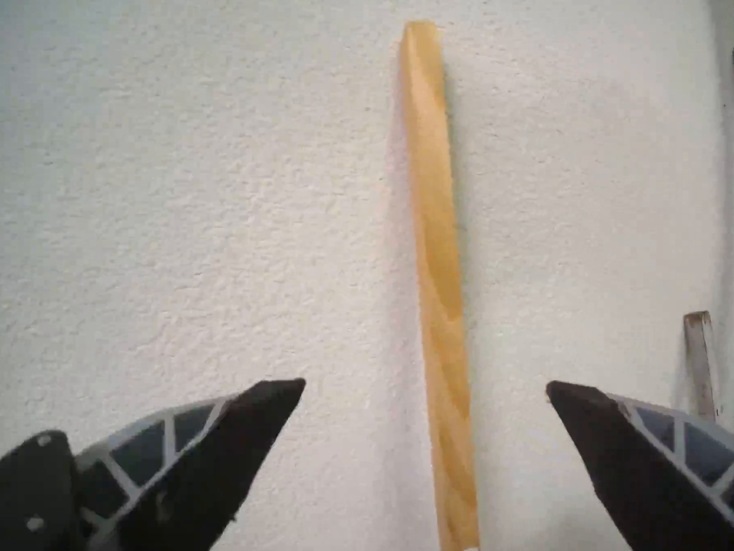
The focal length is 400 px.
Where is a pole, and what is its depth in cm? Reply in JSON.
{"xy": [434, 231], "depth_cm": 21.3}
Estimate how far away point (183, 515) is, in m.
0.067
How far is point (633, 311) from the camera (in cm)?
34.2
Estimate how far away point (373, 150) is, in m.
0.234
